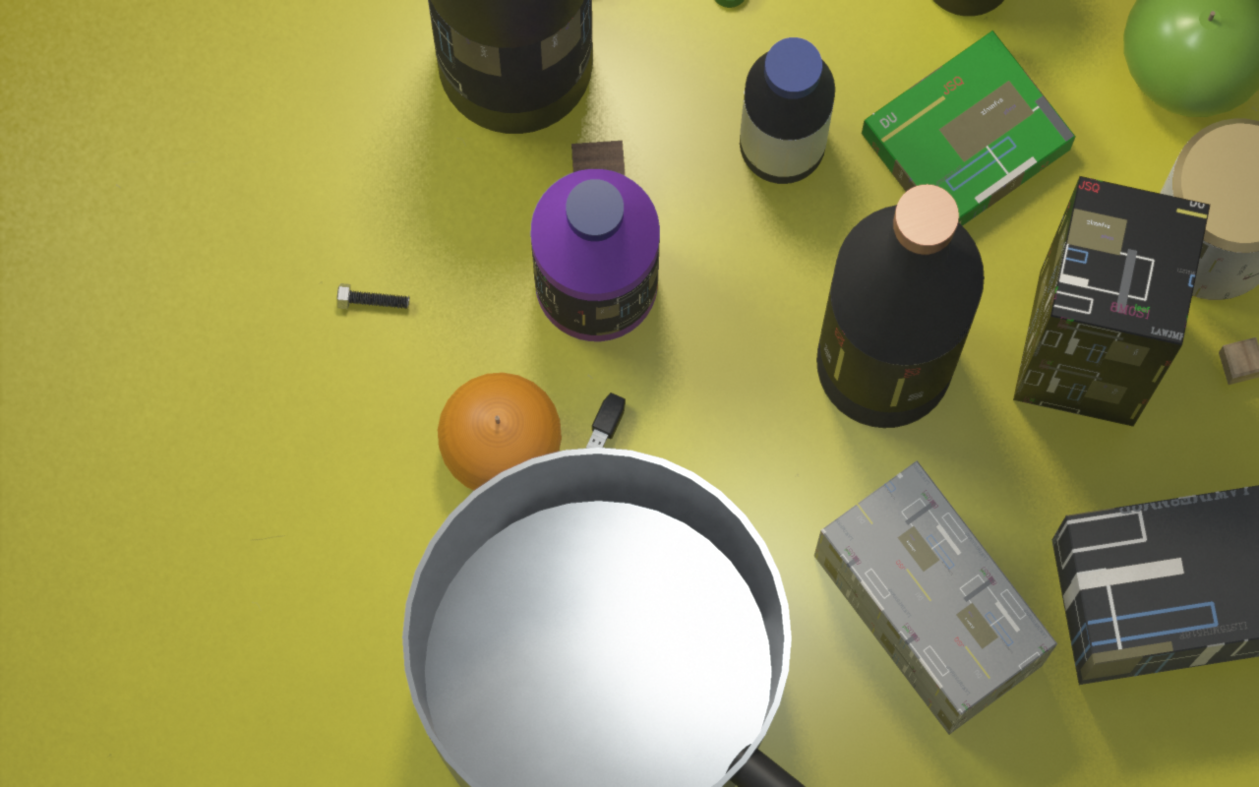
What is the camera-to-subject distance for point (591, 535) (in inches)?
83.25

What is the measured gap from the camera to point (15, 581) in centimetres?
211.2

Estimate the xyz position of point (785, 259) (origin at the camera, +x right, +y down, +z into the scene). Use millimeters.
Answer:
(87, -75, 2154)

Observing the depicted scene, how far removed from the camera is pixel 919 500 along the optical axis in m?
2.046

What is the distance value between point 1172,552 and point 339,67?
21.31 inches

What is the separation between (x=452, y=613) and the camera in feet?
6.905

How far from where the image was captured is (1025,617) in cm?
203.2

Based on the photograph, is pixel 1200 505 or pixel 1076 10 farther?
pixel 1076 10

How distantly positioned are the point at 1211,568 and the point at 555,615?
0.355 m

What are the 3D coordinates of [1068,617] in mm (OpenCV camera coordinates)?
(239, 122, 2099)

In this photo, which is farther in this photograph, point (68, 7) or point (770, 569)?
point (68, 7)

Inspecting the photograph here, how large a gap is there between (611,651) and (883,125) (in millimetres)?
329

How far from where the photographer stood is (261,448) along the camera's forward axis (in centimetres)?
212.9

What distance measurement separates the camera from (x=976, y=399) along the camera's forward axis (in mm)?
2137

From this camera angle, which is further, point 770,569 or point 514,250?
point 514,250

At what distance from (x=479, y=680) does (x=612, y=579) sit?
91mm

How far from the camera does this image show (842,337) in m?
2.001

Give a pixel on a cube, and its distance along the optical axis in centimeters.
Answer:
[1240,360], 212.2 centimeters
